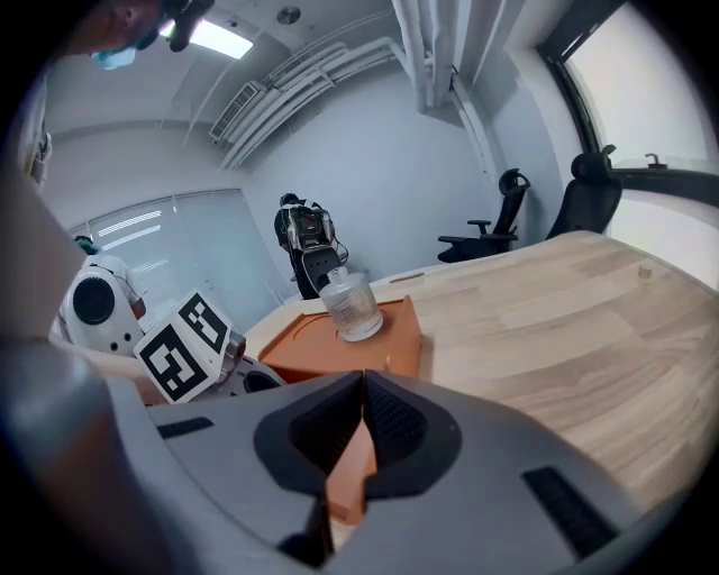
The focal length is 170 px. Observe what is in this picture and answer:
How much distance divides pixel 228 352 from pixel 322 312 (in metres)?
0.209

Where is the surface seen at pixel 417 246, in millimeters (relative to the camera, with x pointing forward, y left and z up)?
(1952, -654, 489)

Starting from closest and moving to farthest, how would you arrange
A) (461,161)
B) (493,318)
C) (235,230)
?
(493,318)
(461,161)
(235,230)

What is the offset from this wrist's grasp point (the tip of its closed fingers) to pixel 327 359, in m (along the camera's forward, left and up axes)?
(0.096, 0.037, -0.039)

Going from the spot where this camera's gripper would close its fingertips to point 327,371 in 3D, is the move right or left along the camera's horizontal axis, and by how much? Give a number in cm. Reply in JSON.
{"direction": "left", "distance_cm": 3.4}

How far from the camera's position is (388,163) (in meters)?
1.632

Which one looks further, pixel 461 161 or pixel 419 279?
pixel 461 161

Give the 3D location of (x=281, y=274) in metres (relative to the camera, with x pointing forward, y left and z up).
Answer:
(2.585, 1.312, 0.205)

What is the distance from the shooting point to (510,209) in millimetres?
827

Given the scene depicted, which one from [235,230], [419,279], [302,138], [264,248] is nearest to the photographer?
[419,279]

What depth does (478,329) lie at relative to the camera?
9.09 inches

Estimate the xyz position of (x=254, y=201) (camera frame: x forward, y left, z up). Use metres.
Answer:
(2.220, 1.685, 1.336)

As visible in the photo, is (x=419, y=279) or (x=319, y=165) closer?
(x=419, y=279)

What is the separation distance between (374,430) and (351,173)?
7.357ft

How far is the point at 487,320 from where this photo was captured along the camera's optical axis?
23.8 centimetres

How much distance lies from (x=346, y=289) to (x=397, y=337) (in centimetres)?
8.1

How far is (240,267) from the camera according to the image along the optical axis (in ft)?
6.587

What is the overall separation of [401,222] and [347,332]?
191.6cm

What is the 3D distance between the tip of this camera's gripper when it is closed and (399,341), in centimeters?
9.5

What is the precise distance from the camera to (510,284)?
28.7cm

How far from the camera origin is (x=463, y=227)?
1677 millimetres

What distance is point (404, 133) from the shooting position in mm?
1429

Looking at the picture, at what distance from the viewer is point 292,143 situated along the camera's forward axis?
70.54 inches

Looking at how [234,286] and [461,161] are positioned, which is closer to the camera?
[461,161]

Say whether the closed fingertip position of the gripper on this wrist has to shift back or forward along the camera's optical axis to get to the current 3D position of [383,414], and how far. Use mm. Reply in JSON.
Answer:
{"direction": "back", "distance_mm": 25}

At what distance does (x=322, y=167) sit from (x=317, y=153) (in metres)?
0.216

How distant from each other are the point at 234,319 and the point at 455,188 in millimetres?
3008
